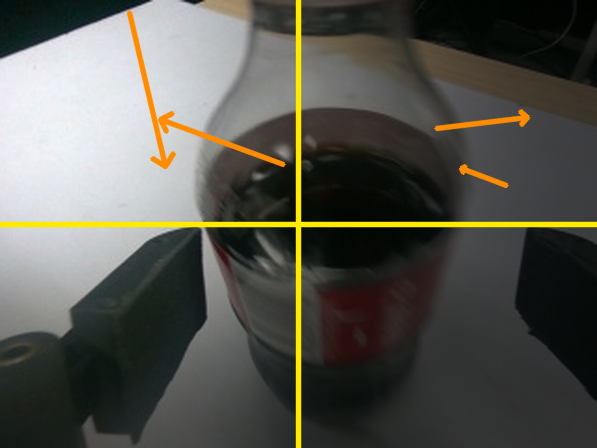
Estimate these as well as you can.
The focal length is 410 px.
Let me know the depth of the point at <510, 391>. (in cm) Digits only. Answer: 15.0
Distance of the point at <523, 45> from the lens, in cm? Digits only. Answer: 146.8
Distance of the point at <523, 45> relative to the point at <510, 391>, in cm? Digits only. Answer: 169.3
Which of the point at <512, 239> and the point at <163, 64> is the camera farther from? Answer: point at <163, 64>
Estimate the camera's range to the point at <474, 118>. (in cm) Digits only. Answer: 27.5
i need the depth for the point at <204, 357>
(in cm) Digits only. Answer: 17.3
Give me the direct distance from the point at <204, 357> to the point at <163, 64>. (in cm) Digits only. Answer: 28.9
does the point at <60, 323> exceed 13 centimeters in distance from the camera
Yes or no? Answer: Yes.
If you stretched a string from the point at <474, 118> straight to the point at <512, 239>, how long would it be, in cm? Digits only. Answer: 11.2
